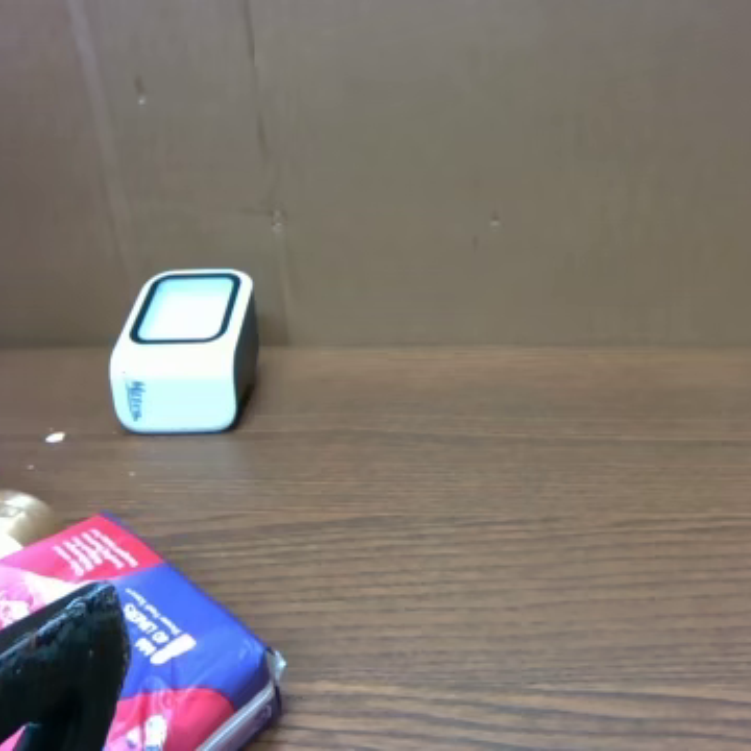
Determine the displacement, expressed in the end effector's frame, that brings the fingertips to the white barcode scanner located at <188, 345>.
left by 0.193 m, then down by 0.116 m, then forward by 0.385 m
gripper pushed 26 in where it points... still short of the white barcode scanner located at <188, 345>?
no
